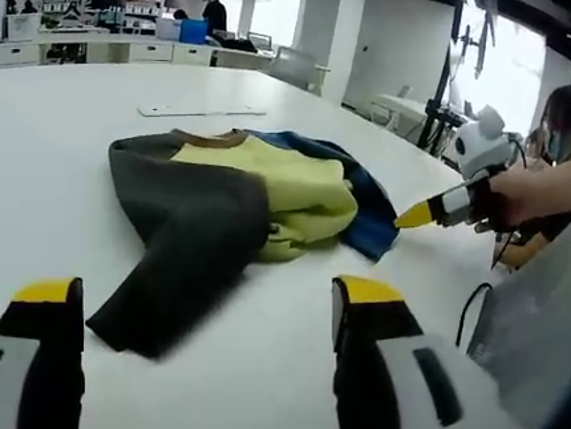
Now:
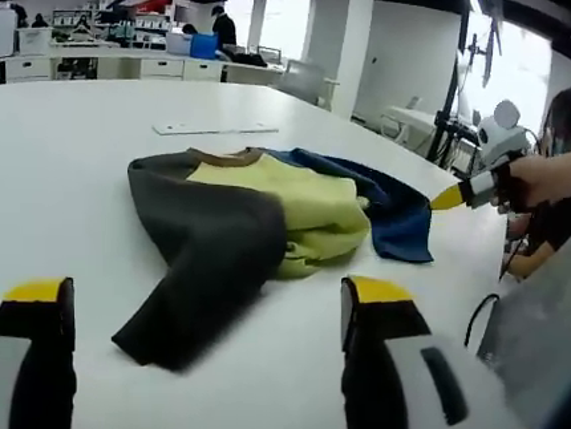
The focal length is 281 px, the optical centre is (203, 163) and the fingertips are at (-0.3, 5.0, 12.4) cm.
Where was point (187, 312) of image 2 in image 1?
[167, 295]
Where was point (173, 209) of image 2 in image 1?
[154, 190]
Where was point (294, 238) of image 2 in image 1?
[278, 219]
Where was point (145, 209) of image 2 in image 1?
[125, 191]
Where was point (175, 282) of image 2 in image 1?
[153, 265]
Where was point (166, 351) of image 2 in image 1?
[144, 337]
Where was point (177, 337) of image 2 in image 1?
[157, 321]
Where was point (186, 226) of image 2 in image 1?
[167, 208]
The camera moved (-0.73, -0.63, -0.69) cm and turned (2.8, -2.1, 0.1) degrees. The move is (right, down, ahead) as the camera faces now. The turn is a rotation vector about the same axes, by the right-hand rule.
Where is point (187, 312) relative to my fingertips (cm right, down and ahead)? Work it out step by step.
Match in image 1: (167, 295)
Lens distortion: too large to triangulate
Depth by eye ≈ 16.1 cm
Right of the camera ≈ -1.0 cm
Down from the camera ≈ 9.6 cm
Offset = (right, down, depth) - fingertips = (-1.0, 9.6, 16.1) - (-0.3, 5.0, 12.4) = (-0.7, 4.6, 3.7) cm
Is that point where the fingertips would close? no
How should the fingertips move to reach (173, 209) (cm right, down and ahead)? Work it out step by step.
Match in image 1: (154, 190)
Lens distortion: small
With the camera's turn undone = (154, 190) rotated by (-2.8, 2.1, -0.1) degrees = (164, 204)
Disparity in x = 164 - 173 = -9 px, too small to triangulate
Depth by eye ≈ 24.0 cm
Right of the camera ≈ -2.7 cm
Down from the camera ≈ 4.0 cm
Offset = (right, down, depth) - fingertips = (-2.7, 4.0, 24.0) - (-0.3, 5.0, 12.4) = (-2.4, -1.0, 11.6) cm
Is that point where the fingertips would close? no
